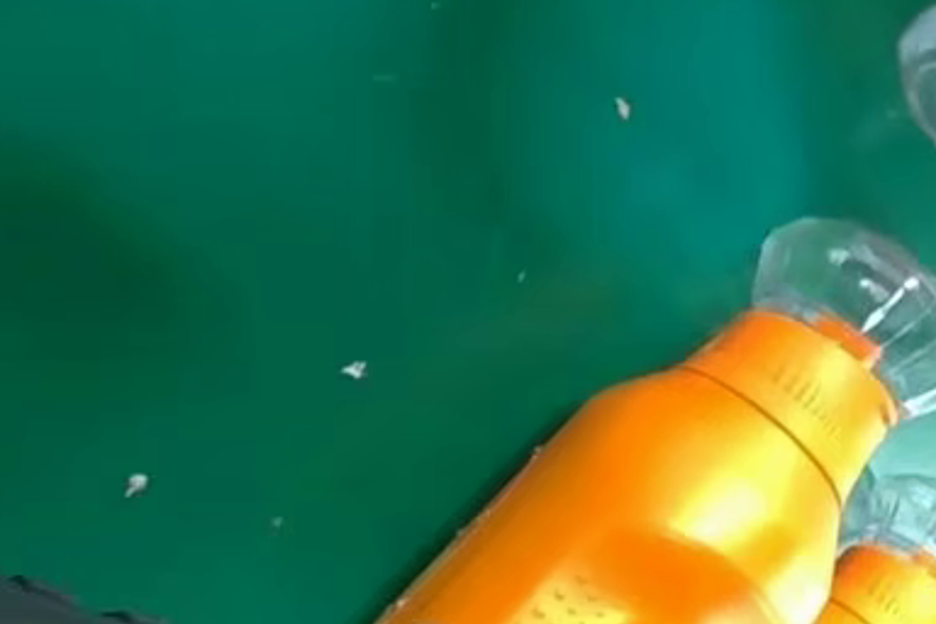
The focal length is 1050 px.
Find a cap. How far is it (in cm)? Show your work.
Position in the image: (842, 281)
Edges: (841, 345), (908, 256)
Size in the image = sqrt((908 - 841)**2 + (345 - 256)**2) = 111 px
Actual size ~ 2.7 cm
Distance = focal length * actual size / size in the image = 1050 * 2.7 / 111 = 25.5 cm
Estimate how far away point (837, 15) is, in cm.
28.2
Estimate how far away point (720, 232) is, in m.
0.29
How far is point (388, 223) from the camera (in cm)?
22.9
